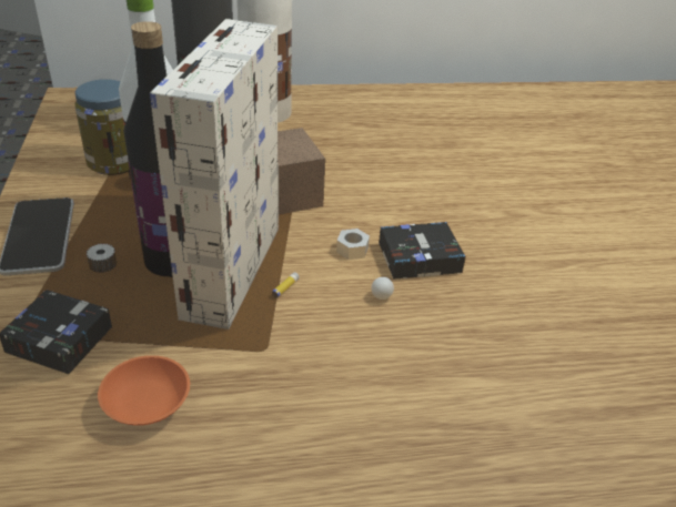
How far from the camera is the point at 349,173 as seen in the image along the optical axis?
1.079 meters

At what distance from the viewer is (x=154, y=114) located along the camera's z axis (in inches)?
25.24

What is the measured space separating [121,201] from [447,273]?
0.470 metres

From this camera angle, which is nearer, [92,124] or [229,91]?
[229,91]

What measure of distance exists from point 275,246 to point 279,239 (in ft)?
0.058

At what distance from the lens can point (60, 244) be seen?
34.97 inches

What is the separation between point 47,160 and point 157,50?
0.444m

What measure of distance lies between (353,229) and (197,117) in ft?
1.126

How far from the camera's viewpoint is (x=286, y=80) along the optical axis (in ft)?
3.832

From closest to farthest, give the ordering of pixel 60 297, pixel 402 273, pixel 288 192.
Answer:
pixel 60 297 → pixel 402 273 → pixel 288 192

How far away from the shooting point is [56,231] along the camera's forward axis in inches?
35.82

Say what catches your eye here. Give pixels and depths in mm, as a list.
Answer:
- bowl (143,389): 713 mm
- phone (37,236): 899 mm
- box (219,168): 665 mm

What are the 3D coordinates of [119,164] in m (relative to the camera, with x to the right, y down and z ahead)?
(-0.324, -0.132, 1.027)

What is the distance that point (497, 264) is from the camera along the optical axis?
916 mm

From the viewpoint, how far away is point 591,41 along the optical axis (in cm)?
144.2

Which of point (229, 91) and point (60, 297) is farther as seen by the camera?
point (60, 297)

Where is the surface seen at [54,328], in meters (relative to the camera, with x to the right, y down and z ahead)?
(-0.302, 0.081, 0.739)

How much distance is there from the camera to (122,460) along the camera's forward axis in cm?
65.0
